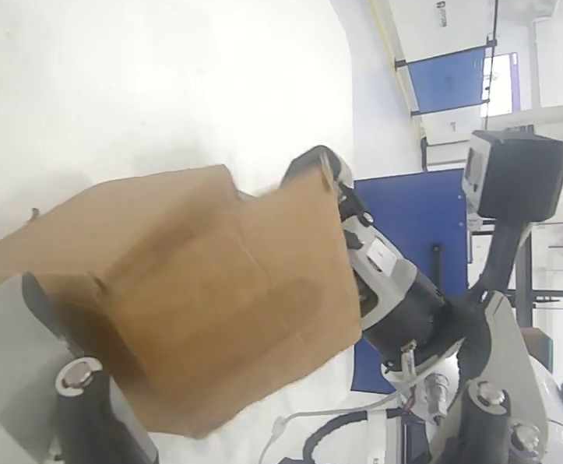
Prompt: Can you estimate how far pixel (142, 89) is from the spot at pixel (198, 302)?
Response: 0.172 m.

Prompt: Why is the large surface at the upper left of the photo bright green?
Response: It is white, not green.

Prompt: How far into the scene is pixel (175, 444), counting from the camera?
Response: 0.226 m.

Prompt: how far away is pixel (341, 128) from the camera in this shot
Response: 0.598 m.

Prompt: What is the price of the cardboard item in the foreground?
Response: The price of the cardboard item cannot be determined from the photo.

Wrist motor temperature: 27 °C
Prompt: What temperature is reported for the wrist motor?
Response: The reported wrist motor temperature is 27 °C.

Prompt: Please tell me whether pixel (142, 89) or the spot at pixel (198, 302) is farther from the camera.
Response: Pixel (142, 89).

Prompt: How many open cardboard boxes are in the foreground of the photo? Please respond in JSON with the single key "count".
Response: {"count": 1}

